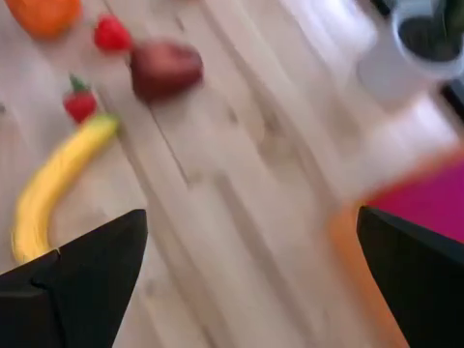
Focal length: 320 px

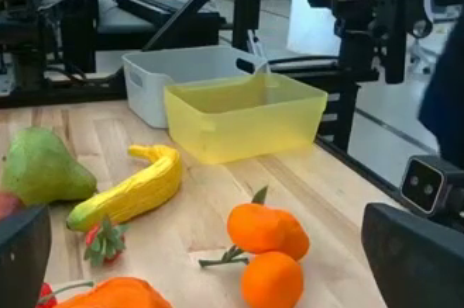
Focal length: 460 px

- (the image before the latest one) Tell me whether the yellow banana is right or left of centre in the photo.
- Left
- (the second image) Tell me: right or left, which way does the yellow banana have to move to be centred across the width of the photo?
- Right
